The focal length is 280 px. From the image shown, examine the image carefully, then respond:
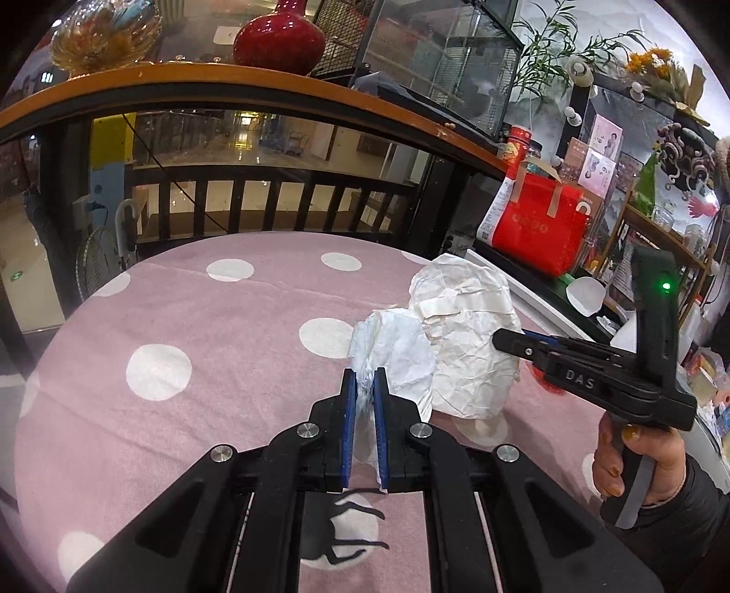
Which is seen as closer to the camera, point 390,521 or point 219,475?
point 219,475

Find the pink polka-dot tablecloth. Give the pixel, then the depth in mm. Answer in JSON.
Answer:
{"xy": [183, 319], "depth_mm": 259}

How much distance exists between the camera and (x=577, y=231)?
0.621m

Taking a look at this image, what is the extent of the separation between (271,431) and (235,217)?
0.944 metres

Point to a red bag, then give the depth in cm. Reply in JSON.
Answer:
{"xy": [539, 233], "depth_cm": 62.3}

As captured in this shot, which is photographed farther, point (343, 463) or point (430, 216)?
point (430, 216)

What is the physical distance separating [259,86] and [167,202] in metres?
0.706

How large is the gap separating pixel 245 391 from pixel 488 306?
21.6 cm

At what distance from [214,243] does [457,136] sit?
536mm

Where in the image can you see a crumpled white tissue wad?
(393, 351)

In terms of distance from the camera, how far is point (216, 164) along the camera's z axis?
76.6 cm

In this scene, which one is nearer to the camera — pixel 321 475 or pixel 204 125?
pixel 321 475

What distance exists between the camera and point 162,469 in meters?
0.132

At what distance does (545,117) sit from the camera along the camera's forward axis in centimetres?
78.3

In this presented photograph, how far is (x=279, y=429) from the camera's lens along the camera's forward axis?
0.649ft

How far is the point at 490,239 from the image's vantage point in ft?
2.373

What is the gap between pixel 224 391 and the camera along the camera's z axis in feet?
0.686

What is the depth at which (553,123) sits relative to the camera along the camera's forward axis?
76.1cm

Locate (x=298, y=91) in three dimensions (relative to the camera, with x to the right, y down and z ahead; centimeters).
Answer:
(-9.5, -30.3, 30.1)

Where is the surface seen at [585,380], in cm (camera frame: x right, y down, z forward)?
(12.2, 4.1, 11.8)
